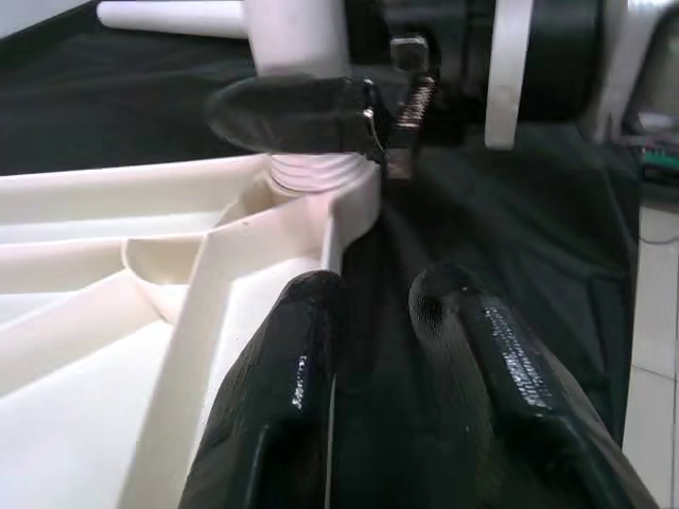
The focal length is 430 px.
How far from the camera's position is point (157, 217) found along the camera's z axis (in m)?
0.23

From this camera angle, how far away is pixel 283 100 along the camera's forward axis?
13.5cm

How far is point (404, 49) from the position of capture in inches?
4.79

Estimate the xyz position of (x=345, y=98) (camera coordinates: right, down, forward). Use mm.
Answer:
(1, -46, 128)

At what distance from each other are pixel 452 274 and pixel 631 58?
0.247 ft

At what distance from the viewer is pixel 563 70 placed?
0.376 feet

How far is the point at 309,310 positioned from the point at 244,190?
14.2 centimetres

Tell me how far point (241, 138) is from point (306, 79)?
0.091 feet

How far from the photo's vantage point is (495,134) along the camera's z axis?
0.13 metres

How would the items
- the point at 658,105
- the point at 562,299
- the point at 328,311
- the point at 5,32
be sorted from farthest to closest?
the point at 5,32 > the point at 562,299 > the point at 658,105 > the point at 328,311

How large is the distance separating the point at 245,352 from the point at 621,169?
243mm

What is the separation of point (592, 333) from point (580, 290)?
0.072 ft

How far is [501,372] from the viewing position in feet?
0.20

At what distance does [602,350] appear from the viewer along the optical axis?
171 millimetres

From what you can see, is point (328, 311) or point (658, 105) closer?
point (328, 311)

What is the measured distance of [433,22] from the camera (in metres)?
0.12

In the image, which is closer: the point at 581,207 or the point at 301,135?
the point at 301,135

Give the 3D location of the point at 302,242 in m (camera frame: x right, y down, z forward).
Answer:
(-0.018, -0.005, 0.197)

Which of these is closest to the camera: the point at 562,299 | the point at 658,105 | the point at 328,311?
the point at 328,311

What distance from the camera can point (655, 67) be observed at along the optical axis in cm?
10.6

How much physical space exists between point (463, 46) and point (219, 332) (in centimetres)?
12.9

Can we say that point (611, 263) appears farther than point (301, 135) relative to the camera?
Yes

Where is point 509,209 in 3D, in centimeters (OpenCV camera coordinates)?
(8.7, -2.3, 22.5)
